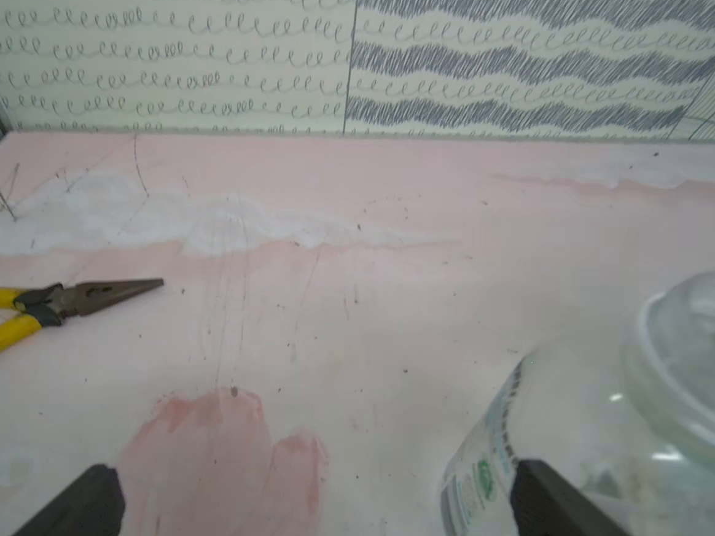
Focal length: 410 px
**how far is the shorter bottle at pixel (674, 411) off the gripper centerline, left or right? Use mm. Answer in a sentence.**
The left-right offset of the shorter bottle at pixel (674, 411) with respect to the end effector is 83 mm right.

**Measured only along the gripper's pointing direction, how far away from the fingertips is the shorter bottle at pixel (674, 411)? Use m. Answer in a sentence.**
The along-axis distance from the fingertips to the shorter bottle at pixel (674, 411) works out to 0.008 m.

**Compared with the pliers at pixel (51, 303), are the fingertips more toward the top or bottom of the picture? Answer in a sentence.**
The fingertips are nearer the bottom of the picture than the pliers at pixel (51, 303).

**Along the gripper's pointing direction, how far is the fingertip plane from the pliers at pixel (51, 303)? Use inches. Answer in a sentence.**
Projected onto the approach axis, the distance from the fingertips to the pliers at pixel (51, 303) comes to 6.6 in.

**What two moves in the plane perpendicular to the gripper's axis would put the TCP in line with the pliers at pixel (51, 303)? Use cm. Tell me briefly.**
Go 17.5 cm left and 6.4 cm down.

